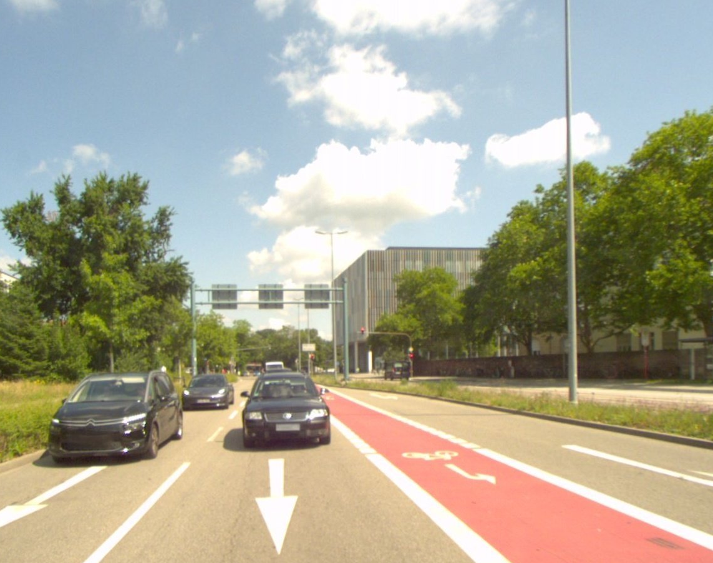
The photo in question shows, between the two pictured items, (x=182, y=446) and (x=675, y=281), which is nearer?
(x=182, y=446)

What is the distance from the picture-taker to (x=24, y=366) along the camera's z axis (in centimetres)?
3411

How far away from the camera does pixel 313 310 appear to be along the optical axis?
41.5m

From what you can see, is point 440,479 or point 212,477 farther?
point 212,477

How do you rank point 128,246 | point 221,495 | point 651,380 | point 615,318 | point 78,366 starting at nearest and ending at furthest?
point 221,495 < point 78,366 < point 651,380 < point 128,246 < point 615,318

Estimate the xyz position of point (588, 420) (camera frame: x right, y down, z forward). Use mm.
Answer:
(5072, 3150, 12935)

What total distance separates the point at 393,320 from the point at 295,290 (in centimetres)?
4041

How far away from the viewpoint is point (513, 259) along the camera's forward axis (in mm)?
49143

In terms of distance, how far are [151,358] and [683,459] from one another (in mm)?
47127

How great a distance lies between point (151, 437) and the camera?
9.43 meters

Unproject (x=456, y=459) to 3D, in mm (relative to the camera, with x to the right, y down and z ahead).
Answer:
(1646, 3001, 9425)

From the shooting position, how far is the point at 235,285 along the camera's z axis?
39.8 metres

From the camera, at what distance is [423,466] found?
29.0 feet

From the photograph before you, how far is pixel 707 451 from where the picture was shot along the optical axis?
9084 mm

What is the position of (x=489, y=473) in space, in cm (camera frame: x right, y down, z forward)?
(189, 279, 812)

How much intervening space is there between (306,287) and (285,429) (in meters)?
31.0

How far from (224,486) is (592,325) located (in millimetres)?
59312

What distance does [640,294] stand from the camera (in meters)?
40.5

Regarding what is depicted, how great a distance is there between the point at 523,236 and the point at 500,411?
1304 inches

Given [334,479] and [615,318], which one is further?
[615,318]

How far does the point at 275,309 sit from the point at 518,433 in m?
29.1

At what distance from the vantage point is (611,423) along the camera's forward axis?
12.7m

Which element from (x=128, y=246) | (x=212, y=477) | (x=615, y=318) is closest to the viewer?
(x=212, y=477)
